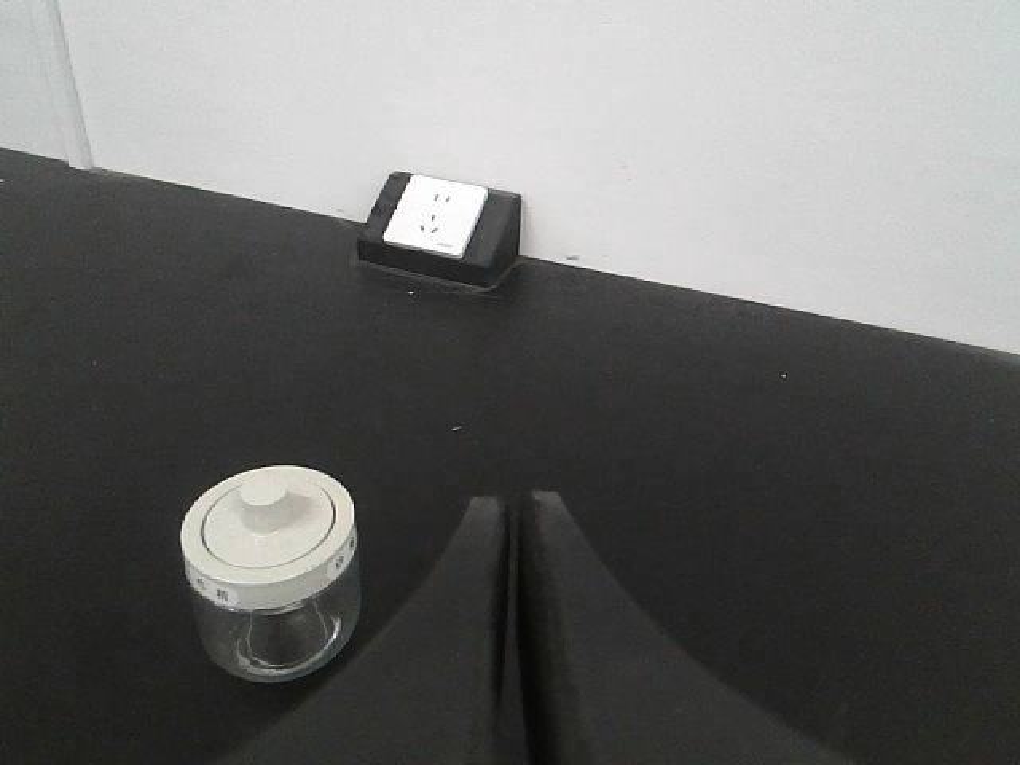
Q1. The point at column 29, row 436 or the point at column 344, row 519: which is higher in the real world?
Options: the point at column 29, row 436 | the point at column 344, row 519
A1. the point at column 344, row 519

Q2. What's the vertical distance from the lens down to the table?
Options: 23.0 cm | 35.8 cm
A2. 35.8 cm

